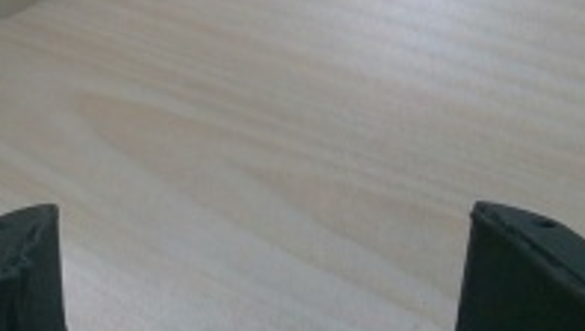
The actual distance between the spot at pixel (320,13) and the spot at pixel (497,110) is close to 2 in.
Comparing the spot at pixel (228,323) with the spot at pixel (497,110), the nearer to the camera is the spot at pixel (228,323).
The distance between the lens and the spot at pixel (571,75) is 7 in.
Of the spot at pixel (320,13) and the spot at pixel (69,128), the shallower in depth is the spot at pixel (69,128).
In this image, the depth of the spot at pixel (545,31) is roughly 7 in.
